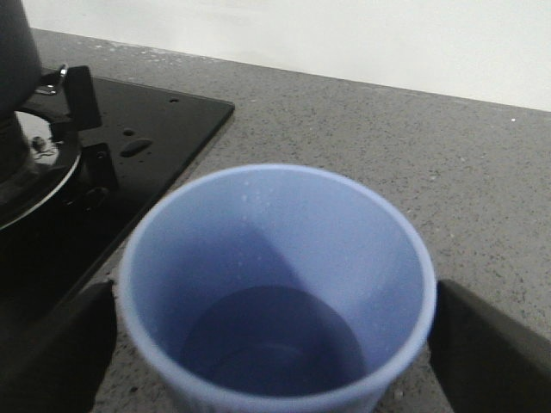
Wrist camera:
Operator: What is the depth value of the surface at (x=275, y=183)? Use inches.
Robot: Roughly 6.0 in
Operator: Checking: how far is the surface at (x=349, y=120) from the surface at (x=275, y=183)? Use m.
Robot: Roughly 0.255 m
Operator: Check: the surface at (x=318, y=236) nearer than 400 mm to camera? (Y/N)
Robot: Y
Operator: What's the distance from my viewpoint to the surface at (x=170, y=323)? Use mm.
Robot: Roughly 133 mm
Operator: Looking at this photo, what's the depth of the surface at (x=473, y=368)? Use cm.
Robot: Roughly 9.0 cm
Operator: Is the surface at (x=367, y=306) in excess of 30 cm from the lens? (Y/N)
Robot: N
